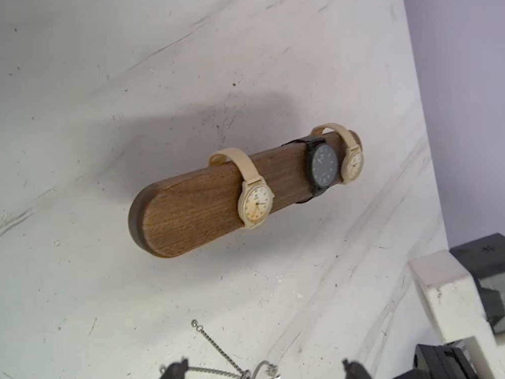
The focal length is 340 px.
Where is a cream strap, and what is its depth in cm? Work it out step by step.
Position in the image: (232, 153)
Edges: (214, 152), (259, 174)
Size in the image = √((259 - 214)² + (174 - 152)²) = 50 px
Real size ≈ 4.3 cm
Distance = focal length × real size / size in the image = 340 × 4.3 / 50 = 29.2 cm
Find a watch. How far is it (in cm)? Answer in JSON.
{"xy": [255, 201], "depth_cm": 26.7}
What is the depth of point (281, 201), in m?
0.30
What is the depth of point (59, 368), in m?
0.25
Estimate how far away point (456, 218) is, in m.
0.71
